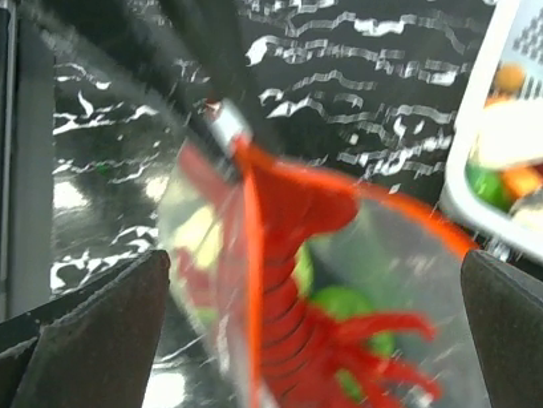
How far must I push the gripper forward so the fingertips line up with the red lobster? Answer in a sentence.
For the fingertips to be even with the red lobster, the arm must advance 1.3 in.
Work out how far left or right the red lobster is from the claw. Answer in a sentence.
I need to move sideways to line up with the red lobster, and the move is 0.3 in to the left.
